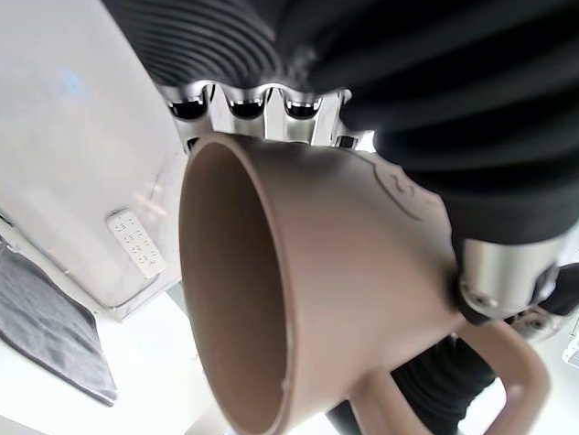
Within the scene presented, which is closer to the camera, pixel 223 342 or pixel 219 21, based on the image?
pixel 219 21

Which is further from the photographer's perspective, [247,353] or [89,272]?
[89,272]

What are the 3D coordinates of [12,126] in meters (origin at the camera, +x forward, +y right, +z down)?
(0.590, -0.556, -0.181)

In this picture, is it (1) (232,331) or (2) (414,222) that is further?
(1) (232,331)

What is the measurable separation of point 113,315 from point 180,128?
90.9 centimetres

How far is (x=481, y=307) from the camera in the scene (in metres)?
0.079

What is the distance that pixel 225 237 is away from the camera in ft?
0.470

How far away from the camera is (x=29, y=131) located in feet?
2.000

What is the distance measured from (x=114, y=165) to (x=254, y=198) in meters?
0.734

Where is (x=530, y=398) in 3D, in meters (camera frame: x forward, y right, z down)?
(0.078, 0.070, 0.053)

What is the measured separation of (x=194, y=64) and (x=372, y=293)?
74mm

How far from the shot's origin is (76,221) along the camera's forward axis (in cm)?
71.1

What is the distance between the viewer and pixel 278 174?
3.10 inches

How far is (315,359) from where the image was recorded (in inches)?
2.65

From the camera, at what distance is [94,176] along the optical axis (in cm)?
71.1

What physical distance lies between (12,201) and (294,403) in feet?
2.674

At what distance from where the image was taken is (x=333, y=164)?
9.4 cm

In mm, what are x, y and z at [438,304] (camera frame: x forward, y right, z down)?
(90, 48, 28)

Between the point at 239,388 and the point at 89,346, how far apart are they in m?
0.504

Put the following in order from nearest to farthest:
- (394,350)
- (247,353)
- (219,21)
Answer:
(219,21) → (394,350) → (247,353)

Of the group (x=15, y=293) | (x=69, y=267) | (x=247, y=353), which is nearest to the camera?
(x=247, y=353)

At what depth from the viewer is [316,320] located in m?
0.067

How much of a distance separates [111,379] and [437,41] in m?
0.591
